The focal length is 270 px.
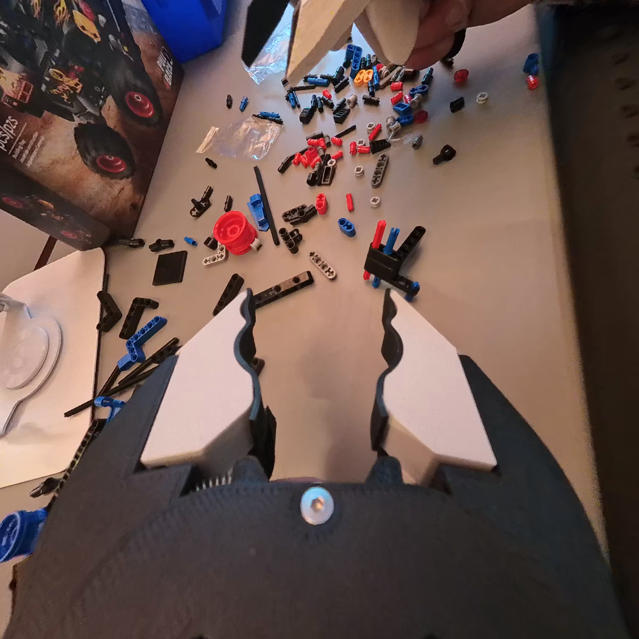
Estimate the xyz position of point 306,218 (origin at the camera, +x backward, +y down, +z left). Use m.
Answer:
(-0.220, -0.083, 0.011)

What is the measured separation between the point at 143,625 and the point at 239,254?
225 millimetres

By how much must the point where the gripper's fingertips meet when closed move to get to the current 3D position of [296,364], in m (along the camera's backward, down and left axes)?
(-0.037, 0.047, 0.016)

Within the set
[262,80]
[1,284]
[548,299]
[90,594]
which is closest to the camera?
[90,594]

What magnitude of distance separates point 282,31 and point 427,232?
0.327 metres

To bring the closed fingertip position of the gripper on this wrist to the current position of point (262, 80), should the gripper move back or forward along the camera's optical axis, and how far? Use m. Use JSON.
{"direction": "forward", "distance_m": 0.146}

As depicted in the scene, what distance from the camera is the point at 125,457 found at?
6.0cm

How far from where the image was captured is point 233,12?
36.8 centimetres

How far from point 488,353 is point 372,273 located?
0.083 m

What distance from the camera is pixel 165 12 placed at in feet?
1.030

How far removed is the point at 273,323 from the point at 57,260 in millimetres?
303

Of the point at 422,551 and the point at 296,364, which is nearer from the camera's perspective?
the point at 422,551

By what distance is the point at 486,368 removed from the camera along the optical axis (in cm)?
15.4

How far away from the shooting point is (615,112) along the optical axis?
156 mm

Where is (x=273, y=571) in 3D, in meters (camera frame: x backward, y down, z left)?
(-0.042, 0.039, 0.007)

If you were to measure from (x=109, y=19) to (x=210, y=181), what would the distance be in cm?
17.6

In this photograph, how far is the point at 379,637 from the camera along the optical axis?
0.118 ft

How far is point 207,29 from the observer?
1.087 ft

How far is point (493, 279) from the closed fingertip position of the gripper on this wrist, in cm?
11.0

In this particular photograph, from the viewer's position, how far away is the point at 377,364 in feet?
0.567

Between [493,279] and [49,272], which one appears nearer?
[493,279]

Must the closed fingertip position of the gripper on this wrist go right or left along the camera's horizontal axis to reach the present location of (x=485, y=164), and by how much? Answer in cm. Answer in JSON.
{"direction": "right", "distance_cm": 11.9}

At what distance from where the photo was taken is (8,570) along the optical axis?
8.12 inches

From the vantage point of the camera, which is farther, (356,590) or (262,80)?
(262,80)

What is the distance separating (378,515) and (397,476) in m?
0.011

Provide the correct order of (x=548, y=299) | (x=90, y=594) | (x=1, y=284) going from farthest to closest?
(x=1, y=284) > (x=548, y=299) > (x=90, y=594)

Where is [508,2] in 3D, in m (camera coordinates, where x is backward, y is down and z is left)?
(-0.172, -0.203, -0.121)
